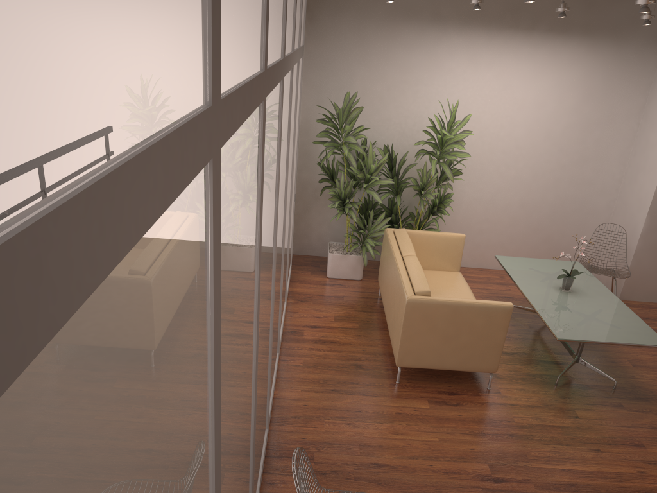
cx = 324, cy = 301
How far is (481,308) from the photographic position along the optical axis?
4.48 meters

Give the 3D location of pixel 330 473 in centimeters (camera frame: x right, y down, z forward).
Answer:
(4, 114, 375)

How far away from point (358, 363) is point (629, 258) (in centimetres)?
380

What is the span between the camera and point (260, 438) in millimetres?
3342

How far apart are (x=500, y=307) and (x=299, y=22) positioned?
2752mm

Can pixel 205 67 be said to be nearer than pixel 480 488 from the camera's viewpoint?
Yes

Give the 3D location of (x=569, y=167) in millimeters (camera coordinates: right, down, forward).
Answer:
(2962, -1614, 6843)

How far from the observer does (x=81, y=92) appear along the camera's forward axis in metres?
0.50

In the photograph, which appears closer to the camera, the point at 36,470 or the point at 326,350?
the point at 36,470

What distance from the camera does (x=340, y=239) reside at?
7.24 m

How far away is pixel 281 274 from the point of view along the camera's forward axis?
445cm

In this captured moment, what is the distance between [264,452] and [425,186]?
3.57 m

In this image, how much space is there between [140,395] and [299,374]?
408cm

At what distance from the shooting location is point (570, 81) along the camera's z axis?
642 cm

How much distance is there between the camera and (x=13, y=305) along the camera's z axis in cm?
39

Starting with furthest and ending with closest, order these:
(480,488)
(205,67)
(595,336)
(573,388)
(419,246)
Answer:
(419,246), (573,388), (595,336), (480,488), (205,67)

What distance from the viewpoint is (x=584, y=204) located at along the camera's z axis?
7037 millimetres

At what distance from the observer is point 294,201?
251 inches

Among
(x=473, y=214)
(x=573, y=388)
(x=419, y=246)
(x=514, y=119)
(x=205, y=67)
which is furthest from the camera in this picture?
(x=473, y=214)

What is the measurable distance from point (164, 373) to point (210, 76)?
0.56 m

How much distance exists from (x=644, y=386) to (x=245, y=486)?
4.10 m

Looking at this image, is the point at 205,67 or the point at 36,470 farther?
the point at 205,67

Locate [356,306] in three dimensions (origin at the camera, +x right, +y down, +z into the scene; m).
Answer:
(0.34, 0.05, 6.08)
